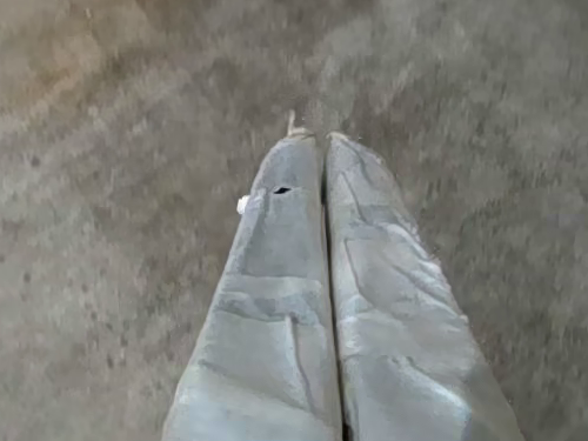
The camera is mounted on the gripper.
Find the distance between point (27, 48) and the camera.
about 739 mm
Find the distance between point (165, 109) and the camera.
about 723 mm
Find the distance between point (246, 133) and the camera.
about 719 mm
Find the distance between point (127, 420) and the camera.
about 639 mm
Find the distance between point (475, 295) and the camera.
about 680 mm
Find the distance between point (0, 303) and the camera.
about 663 mm
